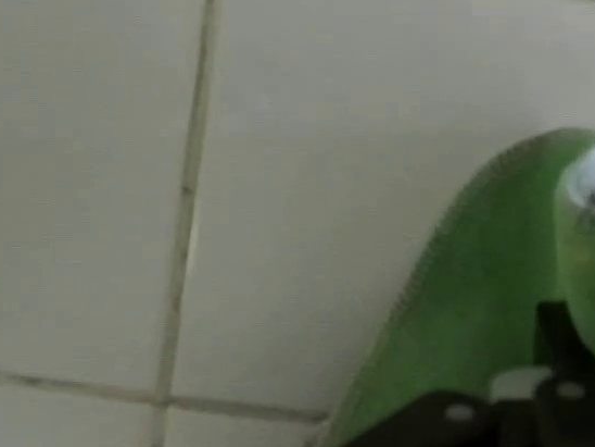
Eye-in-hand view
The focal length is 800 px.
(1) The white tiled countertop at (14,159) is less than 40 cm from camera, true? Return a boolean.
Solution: true
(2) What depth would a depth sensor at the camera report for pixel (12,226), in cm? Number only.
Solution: 19.5
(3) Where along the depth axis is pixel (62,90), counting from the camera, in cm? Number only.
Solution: 18.9
